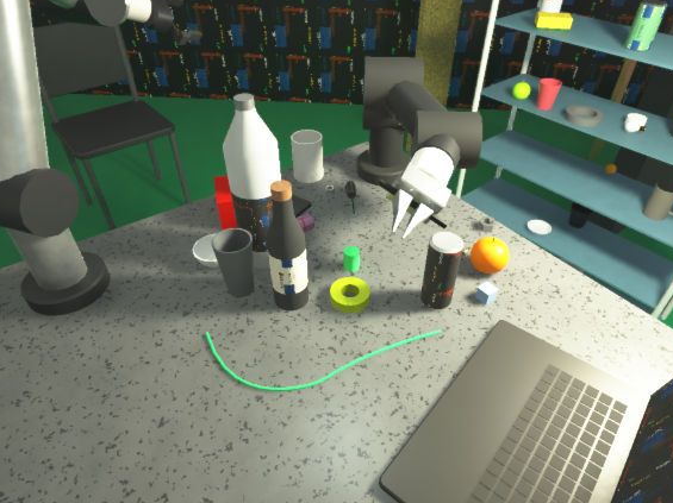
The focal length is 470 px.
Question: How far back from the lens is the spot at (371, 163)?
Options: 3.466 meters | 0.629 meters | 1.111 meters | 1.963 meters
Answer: 1.111 meters

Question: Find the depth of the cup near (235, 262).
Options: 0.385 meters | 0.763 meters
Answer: 0.763 meters

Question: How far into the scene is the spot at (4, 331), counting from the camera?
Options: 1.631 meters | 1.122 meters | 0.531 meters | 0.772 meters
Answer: 0.772 meters

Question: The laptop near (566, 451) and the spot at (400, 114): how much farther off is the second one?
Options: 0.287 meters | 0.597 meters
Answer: 0.287 meters

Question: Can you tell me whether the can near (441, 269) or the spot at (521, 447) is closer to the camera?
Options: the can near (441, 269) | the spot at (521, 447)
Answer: the spot at (521, 447)

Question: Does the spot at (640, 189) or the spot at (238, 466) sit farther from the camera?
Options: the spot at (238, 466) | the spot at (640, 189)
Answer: the spot at (640, 189)

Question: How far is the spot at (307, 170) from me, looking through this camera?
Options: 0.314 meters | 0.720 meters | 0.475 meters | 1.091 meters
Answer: 1.091 meters

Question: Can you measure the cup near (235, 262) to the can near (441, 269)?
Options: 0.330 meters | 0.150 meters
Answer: 0.330 meters

